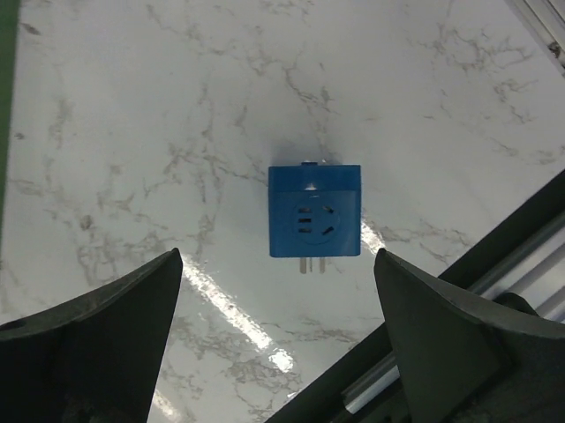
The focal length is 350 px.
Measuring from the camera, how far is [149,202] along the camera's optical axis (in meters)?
0.275

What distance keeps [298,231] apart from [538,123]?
21.5cm

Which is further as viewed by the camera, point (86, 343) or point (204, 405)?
point (204, 405)

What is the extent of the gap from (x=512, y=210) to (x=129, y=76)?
322 millimetres

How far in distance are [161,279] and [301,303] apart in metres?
0.179

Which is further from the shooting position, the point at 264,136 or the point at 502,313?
the point at 264,136

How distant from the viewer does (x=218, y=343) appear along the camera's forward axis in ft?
0.955

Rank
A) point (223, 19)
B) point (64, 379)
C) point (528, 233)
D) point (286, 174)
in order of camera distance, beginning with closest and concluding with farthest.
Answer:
point (64, 379), point (286, 174), point (223, 19), point (528, 233)

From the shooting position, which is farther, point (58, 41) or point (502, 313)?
point (58, 41)

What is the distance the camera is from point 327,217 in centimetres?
21.7

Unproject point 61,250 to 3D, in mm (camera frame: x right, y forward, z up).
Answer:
(-180, 280, -31)

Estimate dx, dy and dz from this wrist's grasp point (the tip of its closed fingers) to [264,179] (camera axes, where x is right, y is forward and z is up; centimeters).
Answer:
(-1.1, 12.5, 4.7)

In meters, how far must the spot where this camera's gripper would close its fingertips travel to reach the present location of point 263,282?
0.141

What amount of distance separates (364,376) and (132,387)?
248 mm

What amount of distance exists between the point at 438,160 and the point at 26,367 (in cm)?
28.0

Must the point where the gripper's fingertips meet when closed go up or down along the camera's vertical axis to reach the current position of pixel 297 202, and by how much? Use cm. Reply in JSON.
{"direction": "up", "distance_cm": 2.7}

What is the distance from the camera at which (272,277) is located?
0.932 ft

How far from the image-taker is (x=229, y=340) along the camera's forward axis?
0.291m

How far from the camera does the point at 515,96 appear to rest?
0.874 ft

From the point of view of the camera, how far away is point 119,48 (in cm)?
26.0

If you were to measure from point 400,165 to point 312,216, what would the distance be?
0.333ft

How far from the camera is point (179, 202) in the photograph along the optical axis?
276mm

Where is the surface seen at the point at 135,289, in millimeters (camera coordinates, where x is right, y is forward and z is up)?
(-45, 105, -24)

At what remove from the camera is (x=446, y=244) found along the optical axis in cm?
28.1

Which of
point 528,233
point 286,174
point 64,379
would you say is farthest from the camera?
point 528,233

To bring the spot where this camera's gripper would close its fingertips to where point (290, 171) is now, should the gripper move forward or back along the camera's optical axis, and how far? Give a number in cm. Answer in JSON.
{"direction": "forward", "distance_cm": 6.6}

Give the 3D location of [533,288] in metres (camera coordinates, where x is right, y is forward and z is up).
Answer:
(0.210, 0.284, -0.064)
